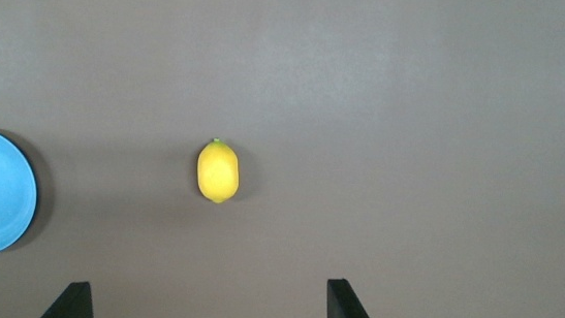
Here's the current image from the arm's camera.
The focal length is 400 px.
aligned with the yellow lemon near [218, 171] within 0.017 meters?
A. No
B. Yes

A.

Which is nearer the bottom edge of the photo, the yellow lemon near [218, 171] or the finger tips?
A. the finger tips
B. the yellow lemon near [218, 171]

A.

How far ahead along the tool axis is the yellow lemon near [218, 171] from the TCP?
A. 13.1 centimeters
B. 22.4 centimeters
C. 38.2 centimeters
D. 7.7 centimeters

C.

